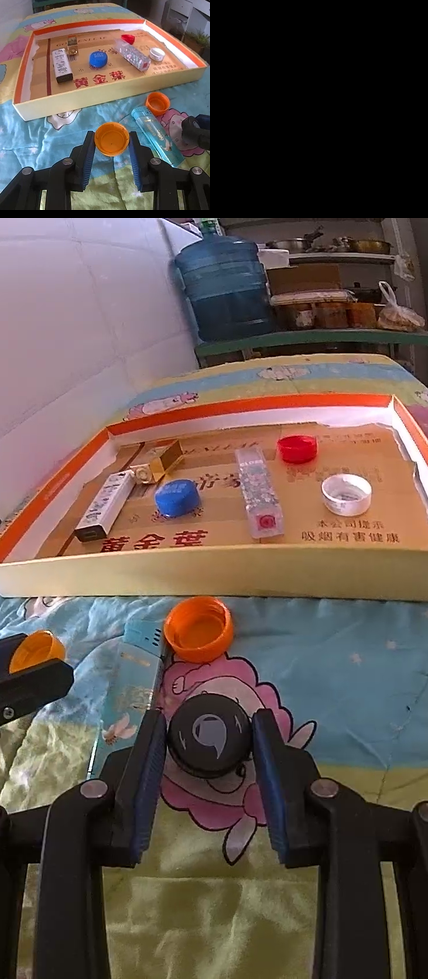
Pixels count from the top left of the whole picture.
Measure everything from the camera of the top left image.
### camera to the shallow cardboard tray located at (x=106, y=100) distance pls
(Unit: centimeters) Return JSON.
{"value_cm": 17.0}

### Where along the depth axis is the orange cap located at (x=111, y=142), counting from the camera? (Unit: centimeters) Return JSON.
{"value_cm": 11.9}

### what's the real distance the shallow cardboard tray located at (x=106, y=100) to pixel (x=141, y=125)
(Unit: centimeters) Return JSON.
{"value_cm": 5.3}

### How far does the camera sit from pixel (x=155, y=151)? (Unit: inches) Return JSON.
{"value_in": 5.2}

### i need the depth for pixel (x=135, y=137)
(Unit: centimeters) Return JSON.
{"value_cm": 11.2}

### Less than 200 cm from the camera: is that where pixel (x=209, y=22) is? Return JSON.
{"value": true}

